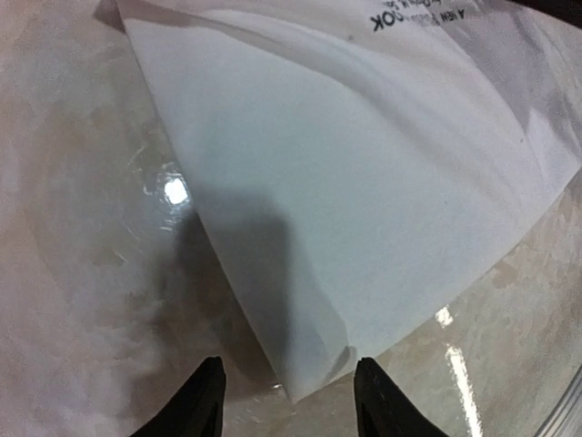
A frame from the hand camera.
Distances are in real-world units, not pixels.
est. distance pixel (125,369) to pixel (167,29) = 13 cm.
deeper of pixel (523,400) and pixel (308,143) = Pixel (523,400).
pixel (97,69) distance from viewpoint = 10 cm.
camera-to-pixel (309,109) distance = 11 cm.
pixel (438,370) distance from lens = 14 cm.
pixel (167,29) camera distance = 10 cm.
